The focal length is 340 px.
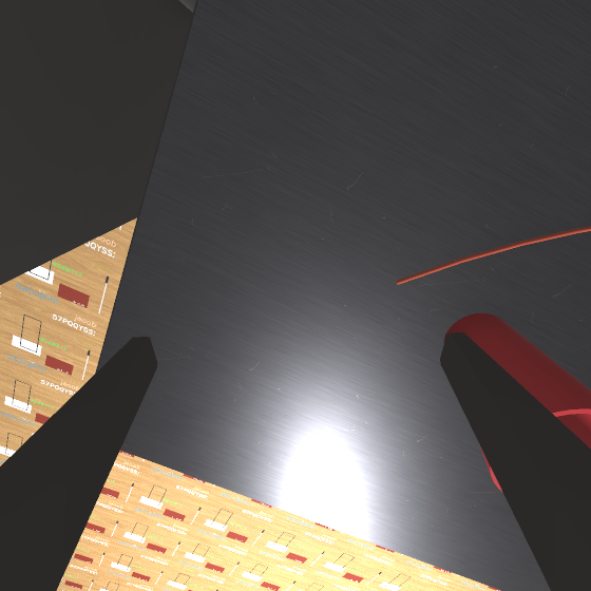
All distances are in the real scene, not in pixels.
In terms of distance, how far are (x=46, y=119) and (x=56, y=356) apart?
931 mm

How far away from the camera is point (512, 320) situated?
0.898 feet

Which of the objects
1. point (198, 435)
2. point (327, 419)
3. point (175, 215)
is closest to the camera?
point (175, 215)

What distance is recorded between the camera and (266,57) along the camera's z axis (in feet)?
0.68

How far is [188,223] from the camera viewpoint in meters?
0.26

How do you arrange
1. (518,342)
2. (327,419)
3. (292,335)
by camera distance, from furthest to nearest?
(327,419) > (292,335) > (518,342)

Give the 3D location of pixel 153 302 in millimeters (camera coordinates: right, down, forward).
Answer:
(-119, 6, 289)

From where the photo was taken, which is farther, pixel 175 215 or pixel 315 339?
pixel 315 339

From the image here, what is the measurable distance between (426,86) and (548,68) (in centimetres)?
6.9

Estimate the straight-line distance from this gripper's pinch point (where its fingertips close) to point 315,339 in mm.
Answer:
165

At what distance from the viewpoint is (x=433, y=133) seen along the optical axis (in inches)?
8.66

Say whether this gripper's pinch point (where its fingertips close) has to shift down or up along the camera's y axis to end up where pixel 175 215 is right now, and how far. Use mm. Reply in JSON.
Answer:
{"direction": "up", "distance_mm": 79}

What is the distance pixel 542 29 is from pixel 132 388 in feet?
0.91

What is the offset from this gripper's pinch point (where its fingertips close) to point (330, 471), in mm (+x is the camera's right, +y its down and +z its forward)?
(36, 166, 234)

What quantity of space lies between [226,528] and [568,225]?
170.5 centimetres

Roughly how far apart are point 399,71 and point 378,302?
0.16 meters

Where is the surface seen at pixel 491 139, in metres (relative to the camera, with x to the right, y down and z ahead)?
(0.125, -0.099, 0.219)

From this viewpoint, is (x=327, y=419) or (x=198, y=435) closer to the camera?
(x=327, y=419)

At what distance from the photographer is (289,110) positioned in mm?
220

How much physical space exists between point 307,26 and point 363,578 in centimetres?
204.0

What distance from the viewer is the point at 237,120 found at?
8.84 inches

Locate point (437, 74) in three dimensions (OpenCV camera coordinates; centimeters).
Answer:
(8.5, -13.2, 20.6)

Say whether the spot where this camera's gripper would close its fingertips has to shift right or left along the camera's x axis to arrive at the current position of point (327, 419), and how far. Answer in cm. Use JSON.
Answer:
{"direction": "right", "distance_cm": 3.0}

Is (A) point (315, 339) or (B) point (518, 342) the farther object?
(A) point (315, 339)

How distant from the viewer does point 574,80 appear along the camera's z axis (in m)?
0.20

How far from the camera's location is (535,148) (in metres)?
0.22

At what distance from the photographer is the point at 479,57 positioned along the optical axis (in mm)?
201
